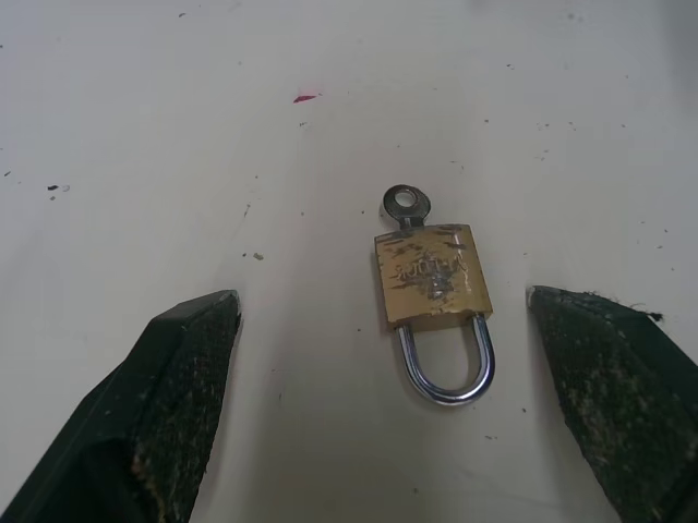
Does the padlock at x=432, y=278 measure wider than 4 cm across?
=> no
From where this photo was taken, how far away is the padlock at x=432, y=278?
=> The camera is 9.7 cm from the padlock at x=432, y=278.
